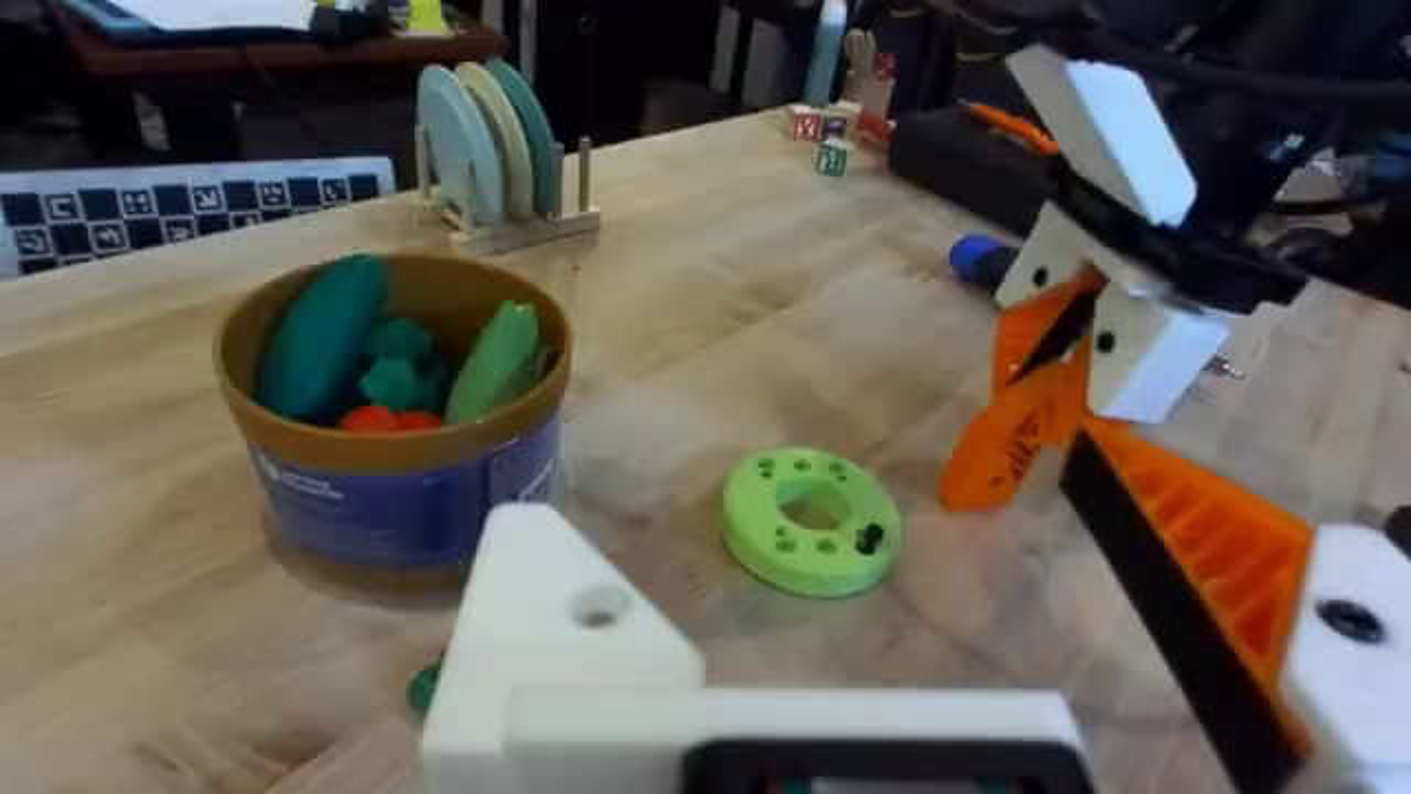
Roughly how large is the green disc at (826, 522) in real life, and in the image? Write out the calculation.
True size ~ 8.6 cm
Opposite edges: (726, 522), (900, 522)
Size in the image = 900 - 726 = 174 px
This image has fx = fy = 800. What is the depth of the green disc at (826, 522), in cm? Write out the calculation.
Depth = focal length * true size / size in the image = 800 * 8.6 / 174 = 39.5 cm
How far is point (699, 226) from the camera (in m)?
0.688
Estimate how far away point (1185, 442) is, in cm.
52.4
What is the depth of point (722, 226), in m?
0.694
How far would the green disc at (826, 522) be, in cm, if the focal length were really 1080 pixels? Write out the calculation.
Depth = focal length * true size / size in the image = 1080 * 8.6 / 174 = 53.4 cm
